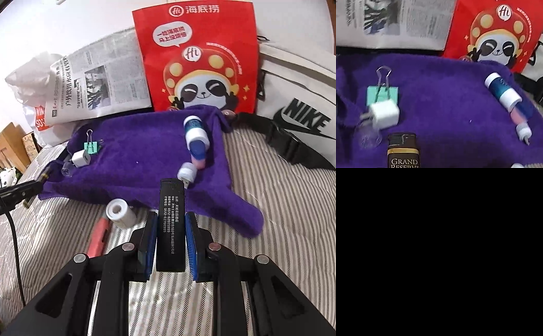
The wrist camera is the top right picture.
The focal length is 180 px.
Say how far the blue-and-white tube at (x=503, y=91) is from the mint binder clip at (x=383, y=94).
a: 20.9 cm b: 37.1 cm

a

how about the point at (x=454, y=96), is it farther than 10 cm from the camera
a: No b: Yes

b

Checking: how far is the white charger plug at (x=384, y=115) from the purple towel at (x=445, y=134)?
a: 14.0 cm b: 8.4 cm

b

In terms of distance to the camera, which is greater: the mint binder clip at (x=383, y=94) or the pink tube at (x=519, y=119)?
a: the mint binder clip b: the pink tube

b

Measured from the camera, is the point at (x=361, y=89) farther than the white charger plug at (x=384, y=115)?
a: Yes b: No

a

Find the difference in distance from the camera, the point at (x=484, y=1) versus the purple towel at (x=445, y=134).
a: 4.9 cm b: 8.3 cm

b

